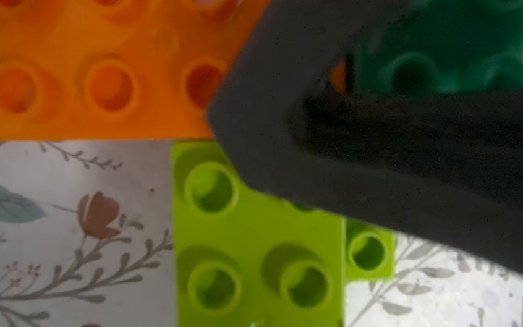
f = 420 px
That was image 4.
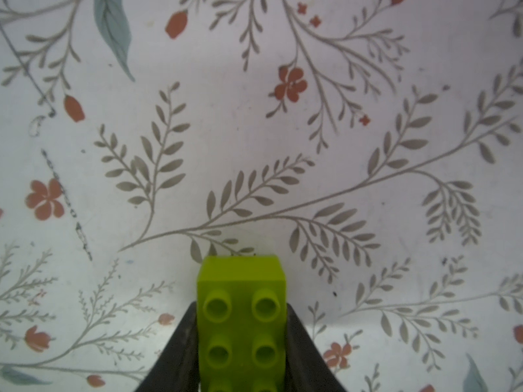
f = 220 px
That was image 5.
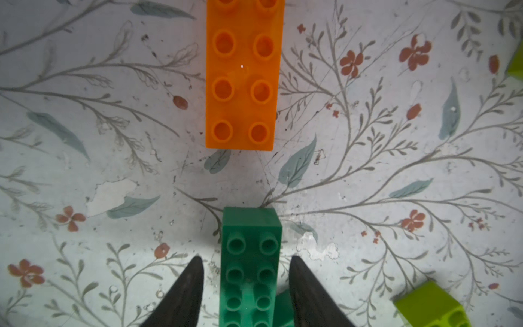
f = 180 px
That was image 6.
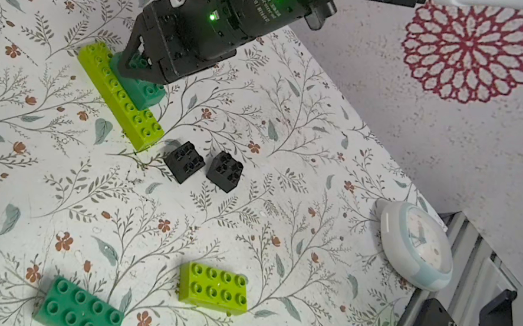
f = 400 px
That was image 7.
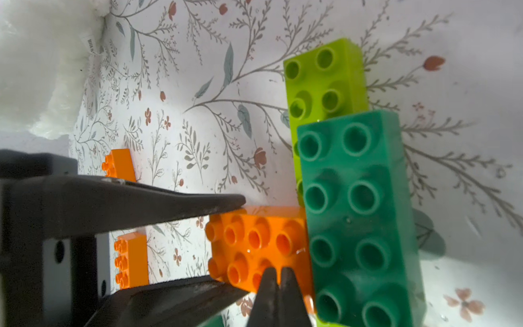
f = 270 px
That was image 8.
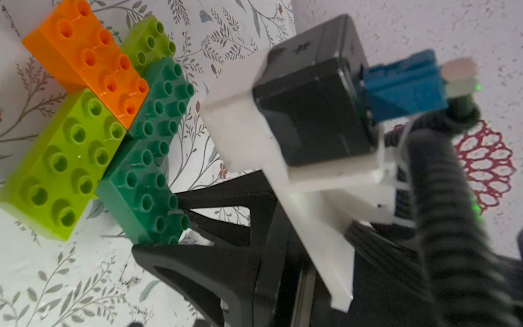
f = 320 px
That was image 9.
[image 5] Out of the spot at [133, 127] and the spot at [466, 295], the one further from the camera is the spot at [466, 295].
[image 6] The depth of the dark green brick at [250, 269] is 9.3 cm.
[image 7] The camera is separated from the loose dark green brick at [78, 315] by 29.0 cm.
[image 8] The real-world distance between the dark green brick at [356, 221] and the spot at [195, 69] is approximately 18.3 cm.
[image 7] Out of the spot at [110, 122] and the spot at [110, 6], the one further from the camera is the spot at [110, 6].
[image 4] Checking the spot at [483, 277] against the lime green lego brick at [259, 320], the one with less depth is the lime green lego brick at [259, 320].
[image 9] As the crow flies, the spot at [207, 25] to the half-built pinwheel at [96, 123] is 20.5 cm.
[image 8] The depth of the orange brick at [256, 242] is 11.0 cm.
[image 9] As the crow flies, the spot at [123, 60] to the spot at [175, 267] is 11.1 cm.
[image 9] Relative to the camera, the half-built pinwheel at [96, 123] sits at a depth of 14.3 cm.
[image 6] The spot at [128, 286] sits 11.7 cm from the camera.
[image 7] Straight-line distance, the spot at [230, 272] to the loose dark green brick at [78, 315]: 15.6 cm.
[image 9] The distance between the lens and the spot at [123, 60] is 16.2 cm.
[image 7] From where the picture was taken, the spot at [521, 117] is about 67.3 cm away.
